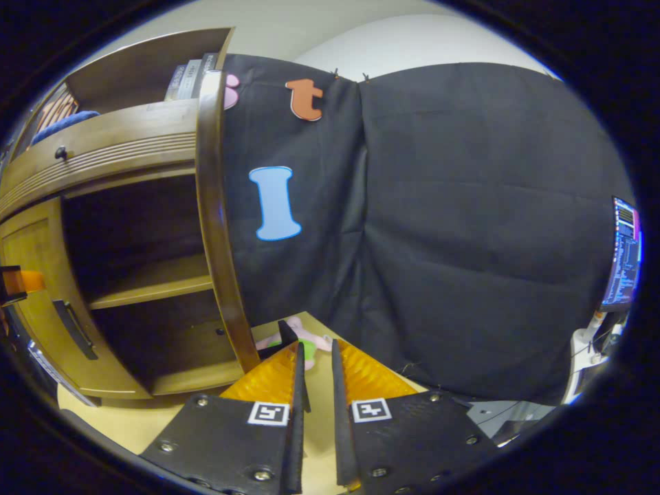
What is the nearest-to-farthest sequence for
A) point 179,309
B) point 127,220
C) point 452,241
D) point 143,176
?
1. point 143,176
2. point 127,220
3. point 179,309
4. point 452,241

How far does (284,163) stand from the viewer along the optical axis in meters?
0.76

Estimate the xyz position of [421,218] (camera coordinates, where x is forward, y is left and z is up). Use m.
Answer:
(0.809, -0.359, 0.130)

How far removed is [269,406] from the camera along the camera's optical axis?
6.2 centimetres

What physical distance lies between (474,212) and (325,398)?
0.80 metres

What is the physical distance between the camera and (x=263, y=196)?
28.85 inches

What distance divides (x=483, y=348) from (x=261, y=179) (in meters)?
1.13

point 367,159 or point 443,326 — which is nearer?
point 443,326

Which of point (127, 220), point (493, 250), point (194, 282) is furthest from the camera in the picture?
point (493, 250)

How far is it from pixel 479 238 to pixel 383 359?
0.87 meters

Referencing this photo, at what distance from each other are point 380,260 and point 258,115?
857 millimetres

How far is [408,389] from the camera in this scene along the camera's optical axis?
78 mm

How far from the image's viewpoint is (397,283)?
3.006 feet

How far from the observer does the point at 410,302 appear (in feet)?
2.88

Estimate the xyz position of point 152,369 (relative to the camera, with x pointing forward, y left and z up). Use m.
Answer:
(0.328, 0.432, -0.345)

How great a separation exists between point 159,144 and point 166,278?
306mm

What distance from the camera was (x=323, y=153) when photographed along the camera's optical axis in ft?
2.78

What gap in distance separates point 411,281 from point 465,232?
12.71 inches

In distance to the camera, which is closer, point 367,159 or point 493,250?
point 493,250

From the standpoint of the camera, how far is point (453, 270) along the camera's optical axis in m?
0.74

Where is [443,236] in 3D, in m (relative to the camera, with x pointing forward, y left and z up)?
(0.752, -0.428, 0.047)

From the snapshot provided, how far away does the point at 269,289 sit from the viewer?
82.0cm
